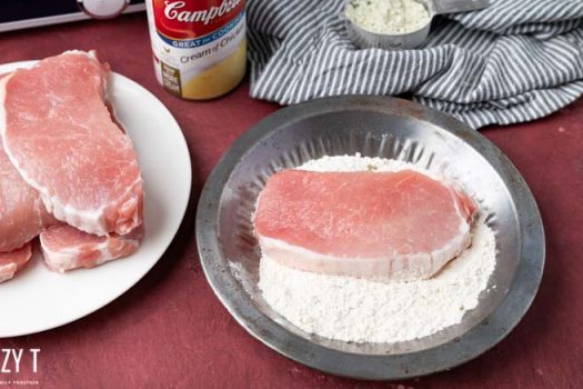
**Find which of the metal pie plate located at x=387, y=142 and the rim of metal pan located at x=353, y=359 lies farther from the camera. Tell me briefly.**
I think the metal pie plate.

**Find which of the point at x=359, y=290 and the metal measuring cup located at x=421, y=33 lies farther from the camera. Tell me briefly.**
I think the metal measuring cup located at x=421, y=33.

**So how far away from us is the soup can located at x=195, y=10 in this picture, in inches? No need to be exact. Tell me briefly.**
It's about 28 inches away.

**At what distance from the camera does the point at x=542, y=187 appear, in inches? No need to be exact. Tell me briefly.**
28 inches or so.

